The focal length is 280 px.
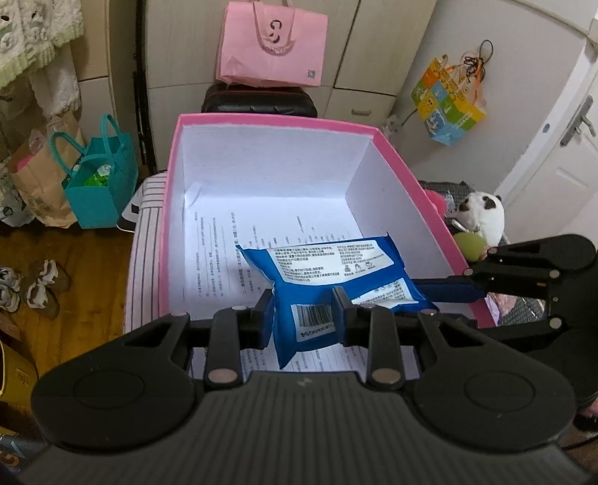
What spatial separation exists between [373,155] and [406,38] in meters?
0.98

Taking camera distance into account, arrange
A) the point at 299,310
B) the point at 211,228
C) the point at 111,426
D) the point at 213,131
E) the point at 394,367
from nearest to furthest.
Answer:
the point at 111,426 → the point at 394,367 → the point at 299,310 → the point at 213,131 → the point at 211,228

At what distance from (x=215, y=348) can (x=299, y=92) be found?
91.3cm

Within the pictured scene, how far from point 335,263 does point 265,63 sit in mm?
744

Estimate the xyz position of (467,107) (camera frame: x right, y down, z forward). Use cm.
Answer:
(51.9, -38.9, 70.6)

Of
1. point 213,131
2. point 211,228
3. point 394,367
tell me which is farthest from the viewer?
point 211,228

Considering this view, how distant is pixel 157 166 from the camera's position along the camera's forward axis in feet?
3.33

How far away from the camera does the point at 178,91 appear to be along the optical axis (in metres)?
0.80

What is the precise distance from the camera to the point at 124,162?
2.517 feet

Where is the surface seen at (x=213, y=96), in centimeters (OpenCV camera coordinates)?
(-26.4, -40.0, 73.5)

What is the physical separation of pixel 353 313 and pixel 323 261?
0.07 m

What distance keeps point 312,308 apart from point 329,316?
0.037 ft

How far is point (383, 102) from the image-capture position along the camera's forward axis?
1.14m

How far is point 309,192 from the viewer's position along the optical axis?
1.097 feet

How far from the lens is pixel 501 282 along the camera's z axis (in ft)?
0.47

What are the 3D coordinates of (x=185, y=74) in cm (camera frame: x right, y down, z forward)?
(-38.8, -51.9, 76.2)

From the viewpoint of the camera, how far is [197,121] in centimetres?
22.6

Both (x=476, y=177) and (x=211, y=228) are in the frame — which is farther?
(x=476, y=177)

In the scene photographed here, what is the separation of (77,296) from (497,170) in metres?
1.51

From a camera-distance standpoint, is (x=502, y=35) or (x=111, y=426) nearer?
(x=111, y=426)

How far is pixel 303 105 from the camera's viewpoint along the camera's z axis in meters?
0.81

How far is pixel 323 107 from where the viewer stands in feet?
3.52

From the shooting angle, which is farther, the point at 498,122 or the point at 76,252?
the point at 76,252
